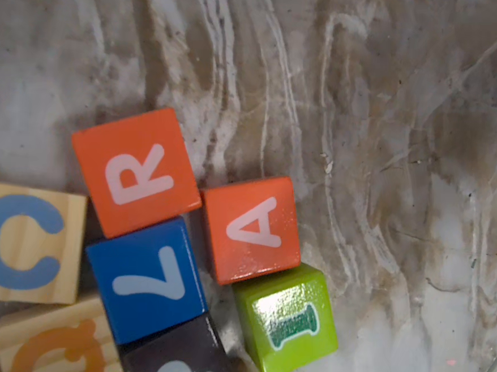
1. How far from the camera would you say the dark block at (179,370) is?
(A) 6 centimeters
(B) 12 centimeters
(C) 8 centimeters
B
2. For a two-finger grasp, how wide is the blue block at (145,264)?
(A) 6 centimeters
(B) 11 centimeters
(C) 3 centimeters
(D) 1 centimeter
C
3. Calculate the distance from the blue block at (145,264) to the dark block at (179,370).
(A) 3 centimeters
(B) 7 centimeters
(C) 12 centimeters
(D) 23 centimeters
A
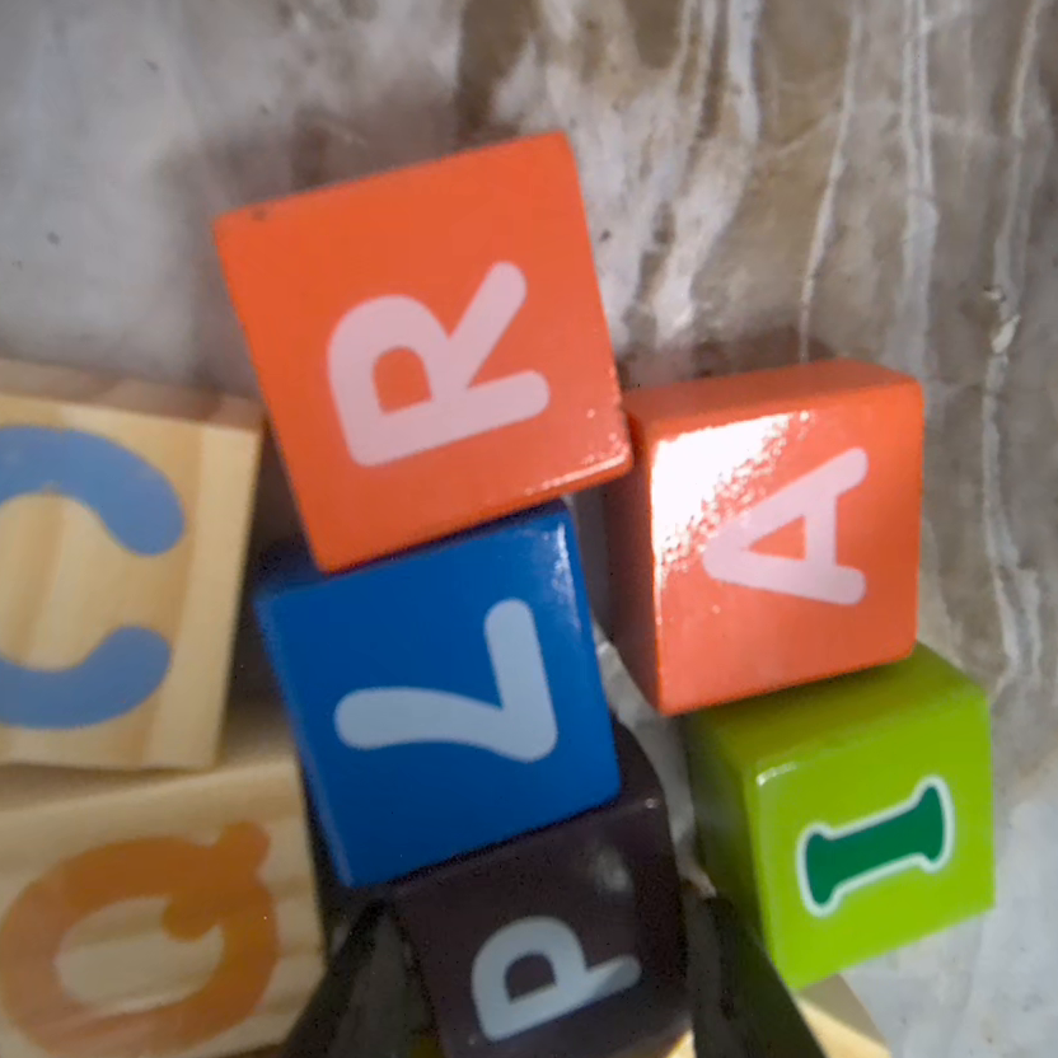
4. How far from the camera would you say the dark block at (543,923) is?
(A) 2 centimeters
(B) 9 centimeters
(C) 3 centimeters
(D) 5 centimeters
B
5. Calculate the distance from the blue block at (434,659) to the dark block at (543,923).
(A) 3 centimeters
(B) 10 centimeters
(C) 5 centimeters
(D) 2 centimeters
A
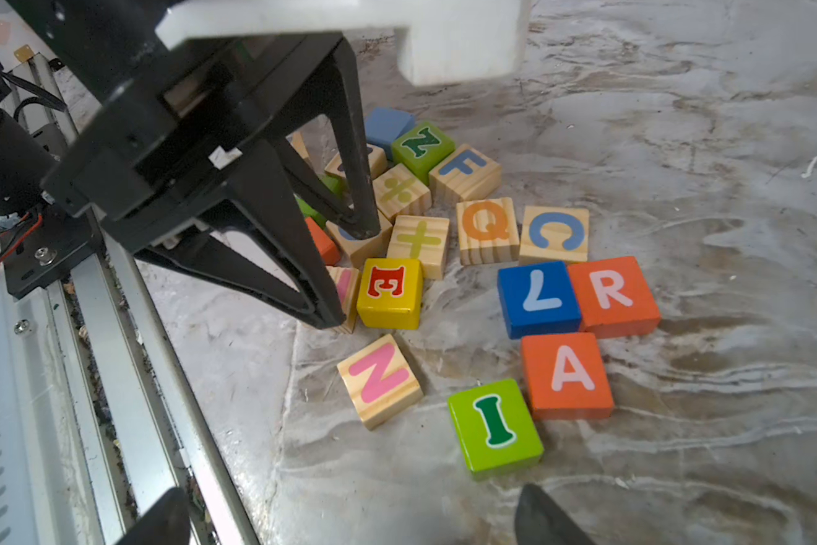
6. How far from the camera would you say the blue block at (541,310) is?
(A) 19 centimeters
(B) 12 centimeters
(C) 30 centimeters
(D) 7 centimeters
A
